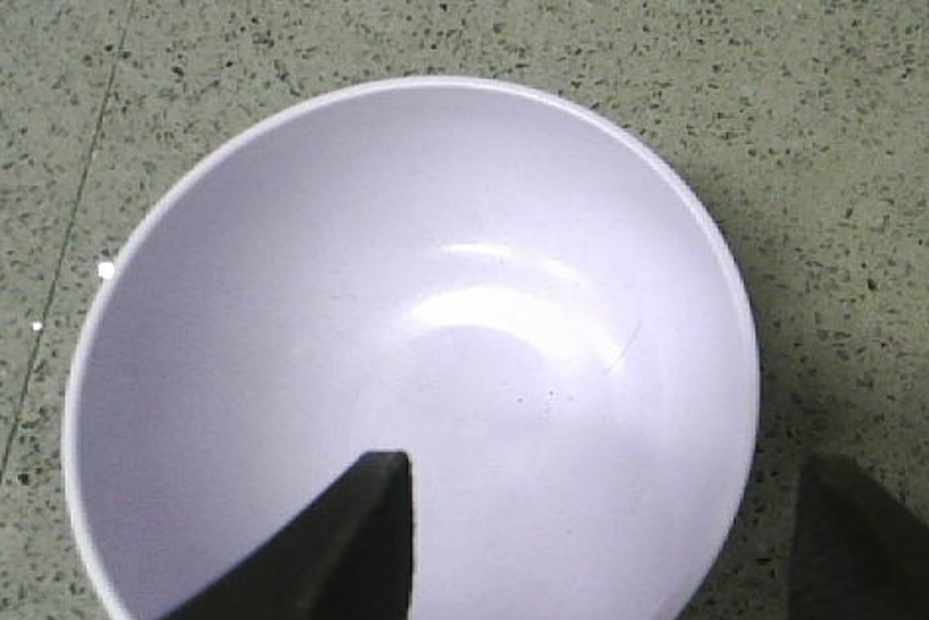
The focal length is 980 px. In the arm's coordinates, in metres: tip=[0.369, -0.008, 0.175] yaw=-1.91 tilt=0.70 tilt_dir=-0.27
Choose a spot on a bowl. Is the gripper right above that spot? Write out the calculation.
Bowl: at (446, 271)
Going straight down, the gripper lands at: (624, 558)
Gap right in the image ≈ -0.044 m
Gap up in the image ≈ 0.068 m
Image right, in the arm's axes = (cos(yaw), sin(yaw)) = (cos(-1.91), sin(-1.91)) = (-0.333, -0.943)
Image up, in the arm's axes = (-sin(yaw), cos(yaw)) = (0.943, -0.333)
Move = gap right × image right + gap up × image up = -0.044 × (-0.333, -0.943) + 0.068 × (0.943, -0.333) = (0.079, 0.019) m
Goal = tip + move = (0.369, -0.008) + (0.079, 0.019) = (0.448, 0.011) m
Length of the move = √(0.079² + 0.019²) = 0.081 m
Lined up (within 0.02 m)? 0.081 ≥ 0.02, so no
